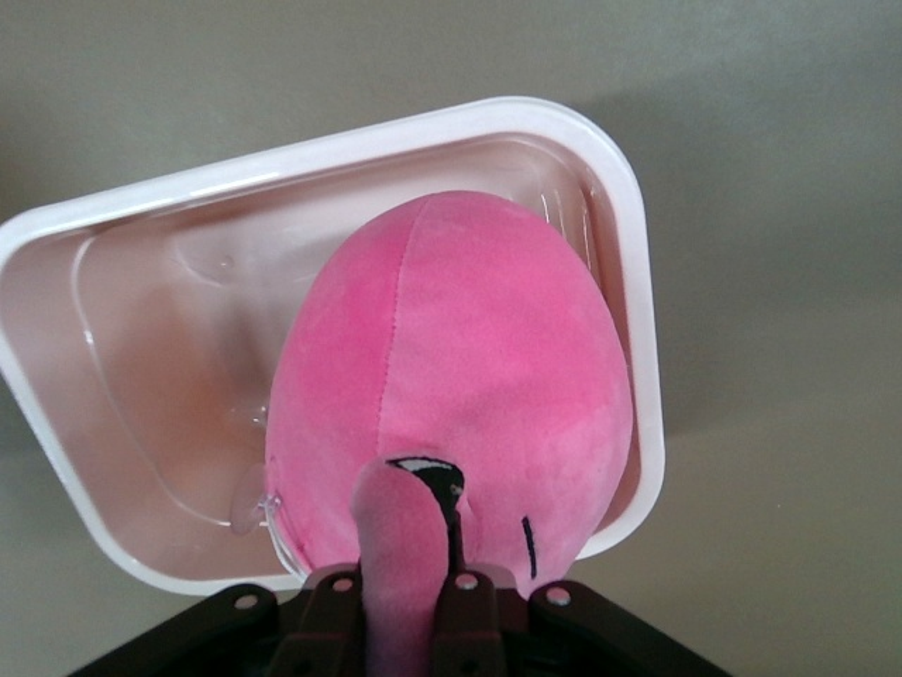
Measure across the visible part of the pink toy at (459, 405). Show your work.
Real span ≈ 14.5 cm
Opposite edges: (276, 527), (606, 308)
Apparent span = √((606 − 276)² + (527 − 308)²) = 396 px
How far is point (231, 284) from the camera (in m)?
0.398
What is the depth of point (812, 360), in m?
0.394
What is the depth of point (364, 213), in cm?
37.5
